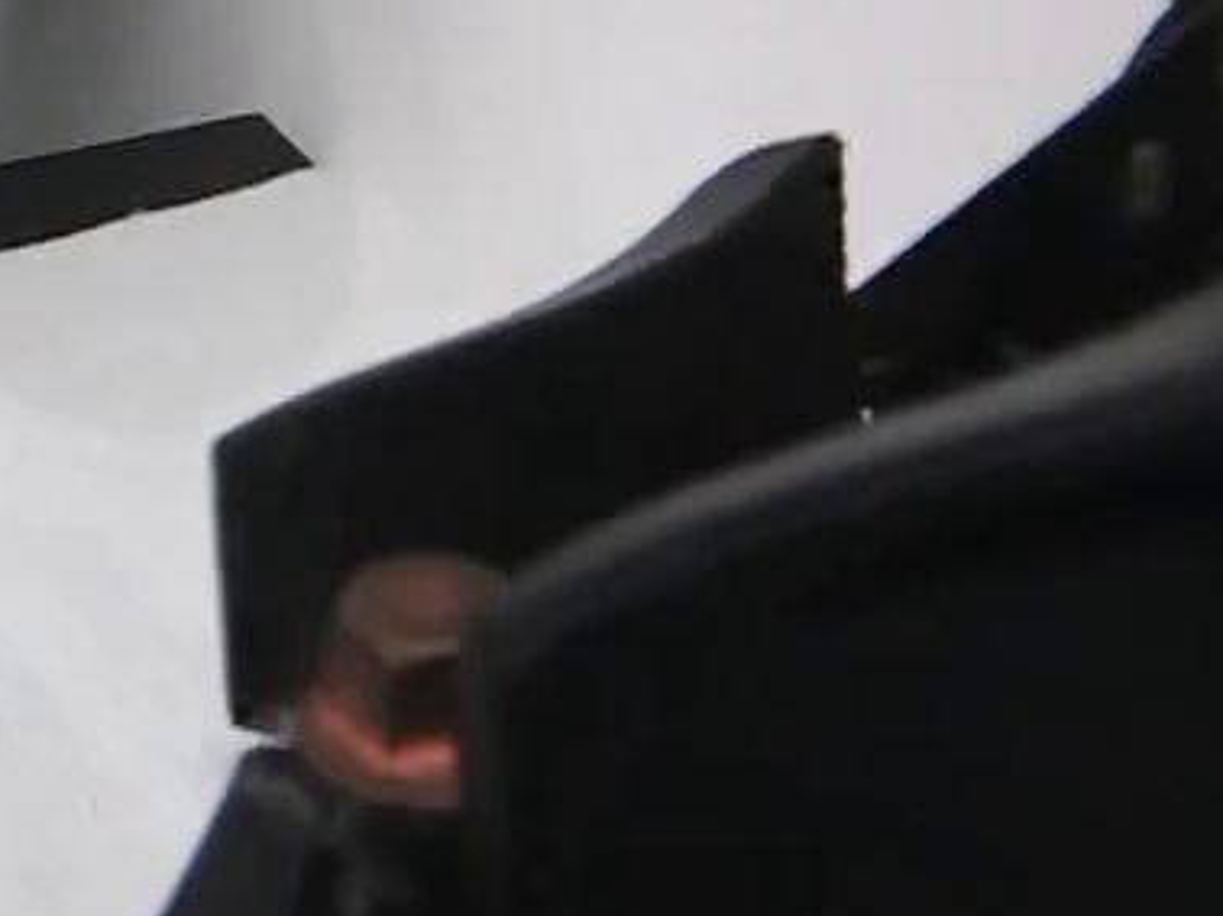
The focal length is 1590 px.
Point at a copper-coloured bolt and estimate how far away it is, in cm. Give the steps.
Position in the image: (376, 726)
Edge pixels: (369, 798), (420, 554)
Apparent span = √((420 − 369)² + (798 − 554)²) = 249 px
Actual span ≈ 1.6 cm
Depth = focal length × actual span / apparent span = 1590 × 1.6 / 249 = 10.2 cm
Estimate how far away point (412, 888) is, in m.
0.096
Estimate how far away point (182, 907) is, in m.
0.094
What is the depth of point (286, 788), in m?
0.106
